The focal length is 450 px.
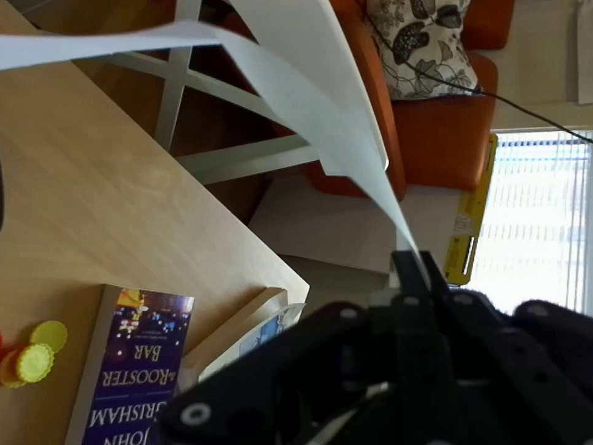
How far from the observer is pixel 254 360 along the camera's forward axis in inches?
4.04

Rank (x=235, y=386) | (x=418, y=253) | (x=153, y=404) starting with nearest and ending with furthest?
(x=235, y=386), (x=418, y=253), (x=153, y=404)

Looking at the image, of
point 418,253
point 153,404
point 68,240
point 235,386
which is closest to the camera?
point 235,386

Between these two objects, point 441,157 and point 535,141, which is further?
point 535,141

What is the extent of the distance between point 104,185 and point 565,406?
439mm

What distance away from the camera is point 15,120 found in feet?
1.24

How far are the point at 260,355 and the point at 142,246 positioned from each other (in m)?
0.41

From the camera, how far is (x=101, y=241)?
1.460ft

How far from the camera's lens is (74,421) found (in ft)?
1.39

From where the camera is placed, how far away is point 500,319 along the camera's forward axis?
4.56 inches

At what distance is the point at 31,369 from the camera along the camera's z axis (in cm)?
37.4

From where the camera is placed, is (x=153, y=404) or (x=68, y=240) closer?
(x=68, y=240)

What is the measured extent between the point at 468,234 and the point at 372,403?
4.258ft

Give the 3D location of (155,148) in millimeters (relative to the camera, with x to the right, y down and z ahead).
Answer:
(-146, -78, 490)

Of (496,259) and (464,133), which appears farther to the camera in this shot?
(496,259)

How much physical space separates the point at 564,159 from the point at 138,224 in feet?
5.92

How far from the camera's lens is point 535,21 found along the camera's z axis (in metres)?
1.76

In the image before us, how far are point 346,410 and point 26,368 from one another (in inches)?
13.53

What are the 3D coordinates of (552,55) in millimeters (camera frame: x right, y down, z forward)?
(1001, -652, 1703)

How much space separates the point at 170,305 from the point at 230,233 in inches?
5.34

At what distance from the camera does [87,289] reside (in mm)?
436

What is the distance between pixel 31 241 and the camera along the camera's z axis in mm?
393

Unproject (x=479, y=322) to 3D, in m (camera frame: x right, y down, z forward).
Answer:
(0.047, 0.026, 0.113)
